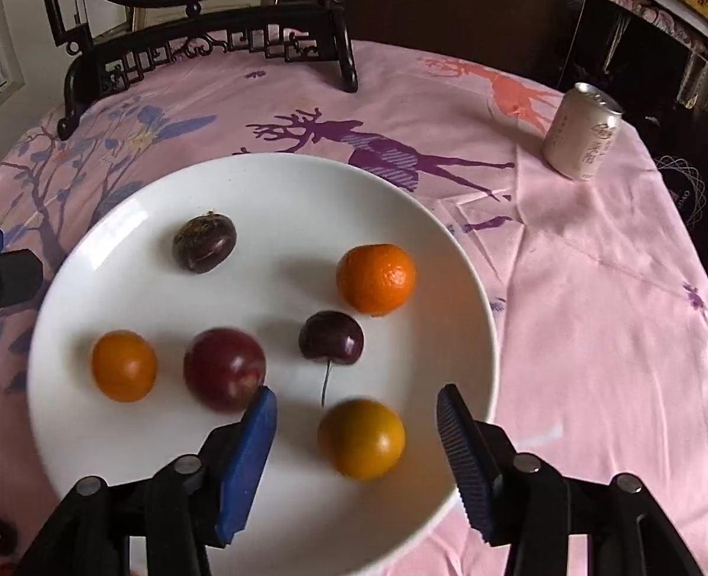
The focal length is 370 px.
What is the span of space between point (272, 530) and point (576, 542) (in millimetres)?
160

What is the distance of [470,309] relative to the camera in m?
0.182

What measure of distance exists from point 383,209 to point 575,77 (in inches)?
37.29

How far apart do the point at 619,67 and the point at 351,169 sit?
3.264 feet

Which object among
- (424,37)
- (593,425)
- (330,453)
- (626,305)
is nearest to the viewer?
(330,453)

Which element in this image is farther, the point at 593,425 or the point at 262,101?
the point at 262,101

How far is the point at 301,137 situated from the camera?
302mm

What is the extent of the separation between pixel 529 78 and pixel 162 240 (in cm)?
103.3

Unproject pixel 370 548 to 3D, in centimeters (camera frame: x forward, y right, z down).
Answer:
(11.8, 0.6, 10.3)

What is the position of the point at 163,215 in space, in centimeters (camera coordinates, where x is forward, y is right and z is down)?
(22.1, -12.9, -5.0)

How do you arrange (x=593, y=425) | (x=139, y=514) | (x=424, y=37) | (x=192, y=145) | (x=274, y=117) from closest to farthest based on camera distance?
(x=139, y=514) → (x=593, y=425) → (x=192, y=145) → (x=274, y=117) → (x=424, y=37)

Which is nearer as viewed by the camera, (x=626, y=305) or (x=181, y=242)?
(x=181, y=242)

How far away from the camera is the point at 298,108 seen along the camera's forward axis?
1.098 ft

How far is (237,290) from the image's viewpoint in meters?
0.207

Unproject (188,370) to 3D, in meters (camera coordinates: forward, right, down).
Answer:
(0.149, -0.075, 0.036)

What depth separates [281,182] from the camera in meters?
0.236

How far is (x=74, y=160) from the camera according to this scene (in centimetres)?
29.8

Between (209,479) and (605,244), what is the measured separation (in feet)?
1.010

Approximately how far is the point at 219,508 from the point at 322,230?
0.613ft

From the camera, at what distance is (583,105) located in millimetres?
255

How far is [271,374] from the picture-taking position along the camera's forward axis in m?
0.181

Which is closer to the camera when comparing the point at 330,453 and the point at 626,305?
the point at 330,453

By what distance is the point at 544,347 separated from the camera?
20.0 cm
